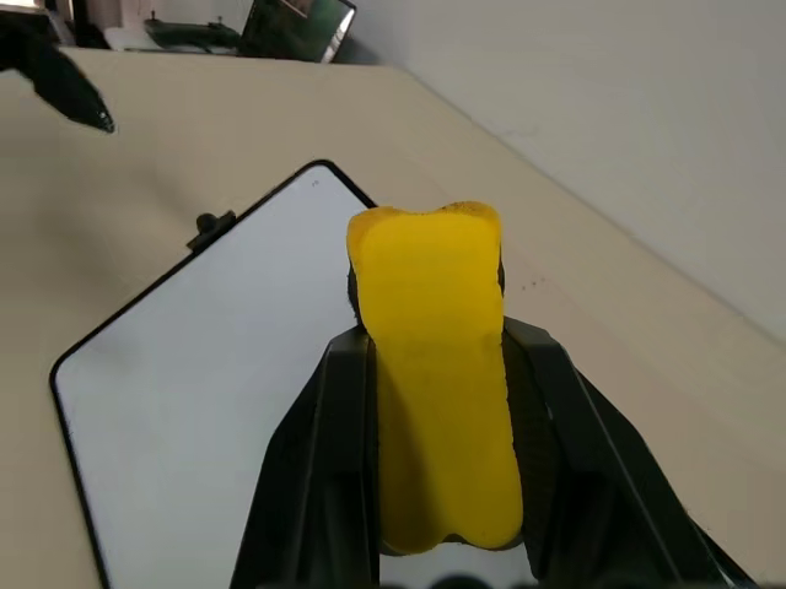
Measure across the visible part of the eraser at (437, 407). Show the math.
True size ≈ 5.9 cm
Opposite edges: (422, 213), (448, 538)
Size in pixels = √((448 - 422)² + (538 - 213)²) = 326 px
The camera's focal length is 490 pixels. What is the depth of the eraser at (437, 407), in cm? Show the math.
Distance from the camera = focal length × true size / size in pixels = 490 × 5.9 / 326 = 8.9 cm
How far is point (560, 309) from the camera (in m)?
0.45
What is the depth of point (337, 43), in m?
0.85
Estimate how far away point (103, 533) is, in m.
0.22
